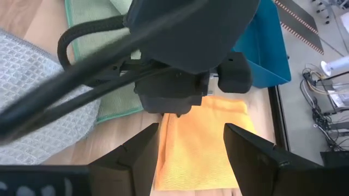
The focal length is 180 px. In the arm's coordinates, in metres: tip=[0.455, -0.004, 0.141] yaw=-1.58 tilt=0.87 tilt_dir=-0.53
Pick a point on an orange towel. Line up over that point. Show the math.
Orange towel: at (201, 142)
Going straight down, the gripper lands at: (124, 148)
Gap right in the image ≈ 0.121 m
Gap up in the image ≈ 0.015 m
Image right, in the arm's axes = (cos(yaw), sin(yaw)) = (cos(-1.58), sin(-1.58)) = (-0.009, -1.000)
Image up, in the arm's axes = (-sin(yaw), cos(yaw)) = (1.000, -0.009)
Move = gap right × image right + gap up × image up = 0.121 × (-0.009, -1.000) + 0.015 × (1.000, -0.009) = (0.014, -0.121) m
Target = tip + move = (0.455, -0.004) + (0.014, -0.121) = (0.469, -0.125) m
Distance to move = √(0.014² + (-0.121)²) = 0.122 m
Lined up before the move (within 0.02 m)? 0.122 ≥ 0.02, so no
